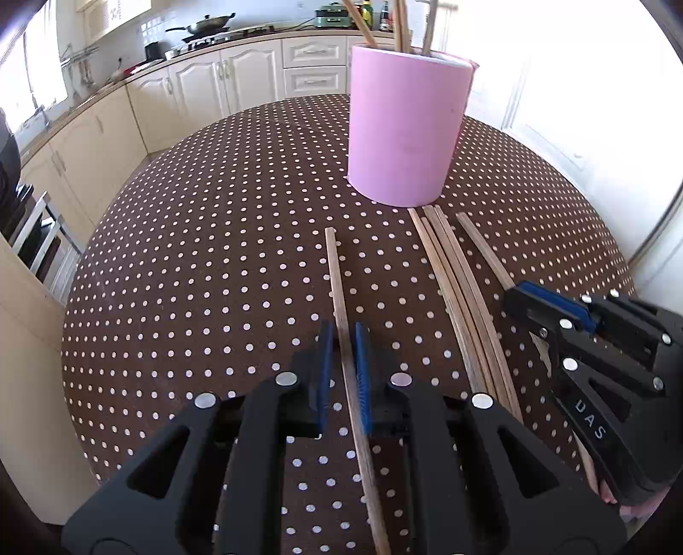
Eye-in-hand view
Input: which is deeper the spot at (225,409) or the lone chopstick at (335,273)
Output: The lone chopstick at (335,273).
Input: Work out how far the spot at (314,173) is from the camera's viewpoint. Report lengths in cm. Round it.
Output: About 21 cm.
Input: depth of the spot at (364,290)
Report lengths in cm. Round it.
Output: About 14 cm.
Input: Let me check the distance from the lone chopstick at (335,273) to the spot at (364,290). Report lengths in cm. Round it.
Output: About 2 cm.
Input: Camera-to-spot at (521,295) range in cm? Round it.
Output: About 12 cm.
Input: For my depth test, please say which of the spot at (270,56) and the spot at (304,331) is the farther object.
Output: The spot at (270,56).
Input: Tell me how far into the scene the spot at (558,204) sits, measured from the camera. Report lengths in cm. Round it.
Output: About 21 cm.
